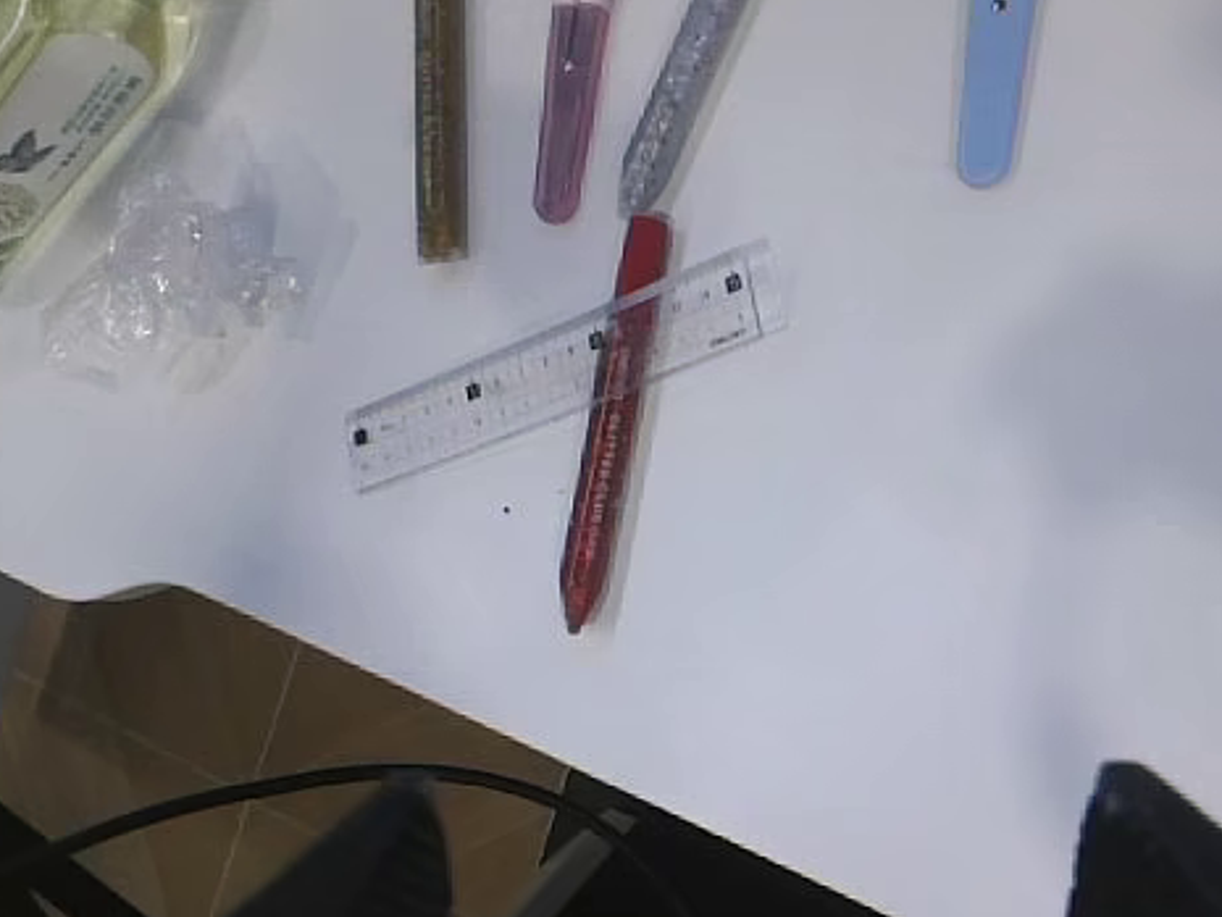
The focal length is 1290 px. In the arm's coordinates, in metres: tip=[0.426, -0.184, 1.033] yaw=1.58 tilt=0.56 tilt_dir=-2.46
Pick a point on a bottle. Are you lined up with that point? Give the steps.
Bottle: at (51, 51)
Where the gripper would land: (1066, 629)
Offset right in the picture ≈ -0.335 m
Offset up in the picture ≈ 0.192 m
Picture right, in the arm's axes = (cos(yaw), sin(yaw)) = (cos(1.58), sin(1.58)) = (-0.009, 1.000)
Picture up, in the arm's axes = (-sin(yaw), cos(yaw)) = (-1.000, -0.009)
Move = offset right × picture right + offset up × picture up = -0.335 × (-0.009, 1.000) + 0.192 × (-1.000, -0.009) = (-0.189, -0.337) m
Target = tip + move = (0.426, -0.184) + (-0.189, -0.337) = (0.237, -0.521) m
Distance to move = √((-0.189)² + (-0.337)²) = 0.386 m
Lined up (within 0.02 m)? 0.386 ≥ 0.02, so no
